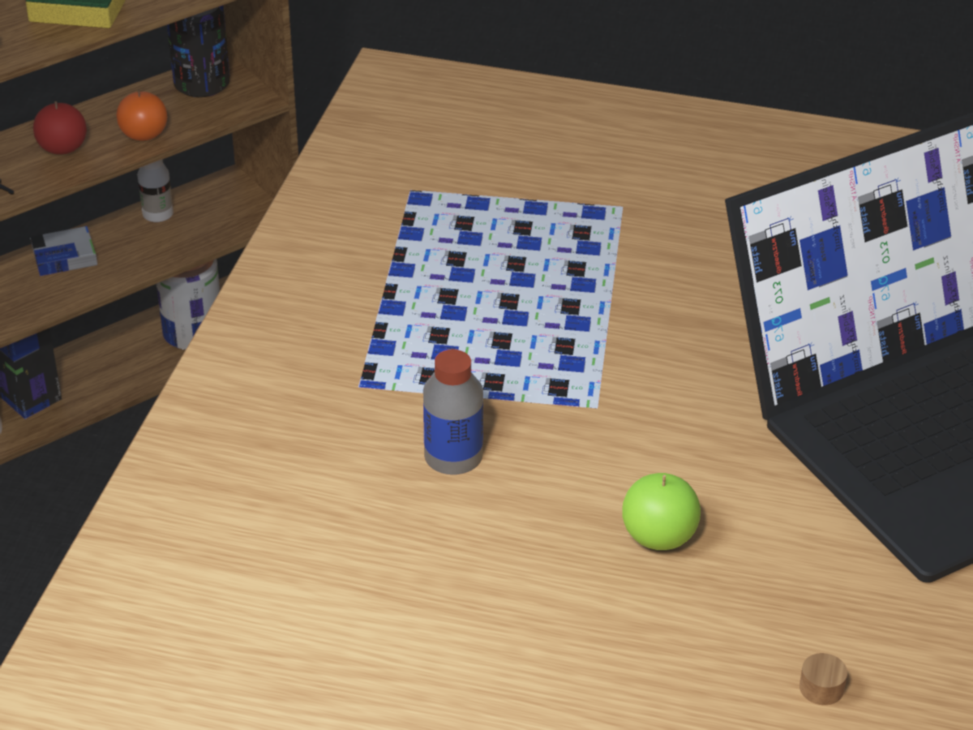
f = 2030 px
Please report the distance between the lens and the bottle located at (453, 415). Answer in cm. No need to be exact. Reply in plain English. It's about 165 centimetres away.
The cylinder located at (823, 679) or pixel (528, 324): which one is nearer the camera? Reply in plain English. It looks like the cylinder located at (823, 679) is nearer.
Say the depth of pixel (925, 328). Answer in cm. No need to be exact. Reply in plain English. Roughly 179 centimetres from the viewpoint.
